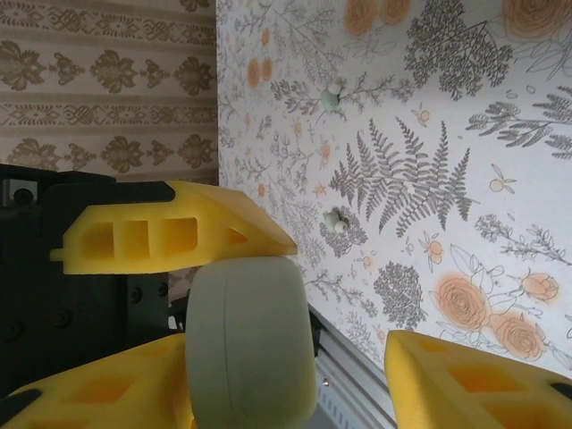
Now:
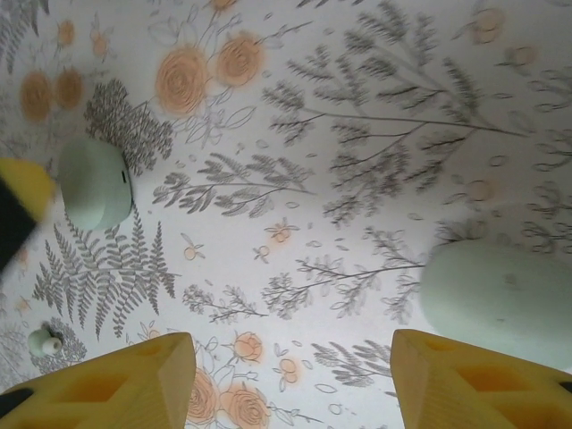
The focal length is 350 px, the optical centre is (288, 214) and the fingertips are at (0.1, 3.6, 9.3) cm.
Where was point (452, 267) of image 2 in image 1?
out of view
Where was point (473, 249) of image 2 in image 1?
out of view
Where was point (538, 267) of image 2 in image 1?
out of view
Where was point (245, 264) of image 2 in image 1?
[564, 211]
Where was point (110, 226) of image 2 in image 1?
[412, 143]
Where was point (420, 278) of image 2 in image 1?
out of view
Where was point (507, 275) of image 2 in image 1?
out of view
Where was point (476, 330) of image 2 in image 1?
out of view
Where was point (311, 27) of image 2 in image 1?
out of view
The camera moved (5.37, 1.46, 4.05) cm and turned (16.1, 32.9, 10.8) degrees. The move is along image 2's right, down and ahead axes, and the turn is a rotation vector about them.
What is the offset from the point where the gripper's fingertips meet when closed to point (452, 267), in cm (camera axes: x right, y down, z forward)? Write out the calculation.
Match in image 1: out of view, so can't triangulate
Depth: about 13.0 cm
Right of the camera = (x - centre x) * depth / focal length = (452 - 288) * 13.0 / 350 = 6.1 cm
Down from the camera = (y - centre y) * depth / focal length = (267 - 214) * 13.0 / 350 = 2.0 cm
Offset = (right, down, depth) - fingertips = (6.1, 2.0, 13.0) - (0.1, 3.6, 9.3) = (6.0, -1.6, 3.7) cm
Would closing now pinch that exact spot? no
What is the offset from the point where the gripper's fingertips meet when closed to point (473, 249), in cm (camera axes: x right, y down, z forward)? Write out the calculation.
Match in image 1: out of view, so can't triangulate
Depth: about 12.8 cm
Right of the camera = (x - centre x) * depth / focal length = (473 - 288) * 12.8 / 350 = 6.8 cm
Down from the camera = (y - centre y) * depth / focal length = (249 - 214) * 12.8 / 350 = 1.3 cm
Offset = (right, down, depth) - fingertips = (6.8, 1.3, 12.8) - (0.1, 3.6, 9.3) = (6.7, -2.3, 3.5) cm
Would closing now pinch that exact spot? no
